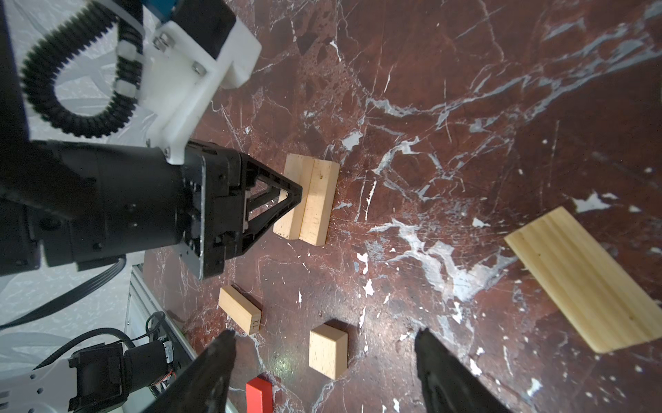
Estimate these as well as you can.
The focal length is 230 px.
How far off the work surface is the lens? The camera is at 18.3 centimetres.
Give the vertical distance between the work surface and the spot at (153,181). It's 14.2 centimetres up.
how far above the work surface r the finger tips I'd estimate 10.7 centimetres.
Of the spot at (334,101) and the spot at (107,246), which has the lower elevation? The spot at (334,101) is lower.
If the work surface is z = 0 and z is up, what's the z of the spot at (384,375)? Its height is 0.0 centimetres.
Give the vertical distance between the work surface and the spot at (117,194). Its height is 15.7 centimetres.
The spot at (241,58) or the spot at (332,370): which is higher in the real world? It's the spot at (241,58).
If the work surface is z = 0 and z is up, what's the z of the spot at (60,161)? Its height is 17.5 centimetres.
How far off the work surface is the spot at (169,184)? Its height is 13.5 centimetres.
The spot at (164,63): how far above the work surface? It's 14.1 centimetres up.
